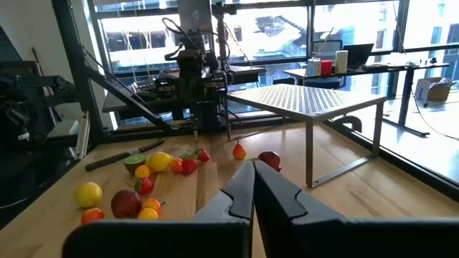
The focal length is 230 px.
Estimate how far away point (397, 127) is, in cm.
288.5
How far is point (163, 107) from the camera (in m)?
0.997
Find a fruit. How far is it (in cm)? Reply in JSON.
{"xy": [88, 190], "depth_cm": 40.1}
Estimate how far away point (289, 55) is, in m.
3.686
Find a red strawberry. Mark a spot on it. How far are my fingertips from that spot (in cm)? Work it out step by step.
Where the fingertips would meet: pixel (256, 168), depth ~ 10.9 cm
Red strawberry: pixel (144, 186), depth ~ 43.4 cm
Forward = object depth - fingertip depth = 43.4 - 10.9 = 32.5 cm
Right of the fingertips ~ -17.8 cm
Down from the fingertips ~ 9.0 cm
Straight-line distance = sqrt(forward**2 + right**2 + down**2) = sqrt(32.5**2 + (-17.8)**2 + 9.0**2) = 38.1 cm
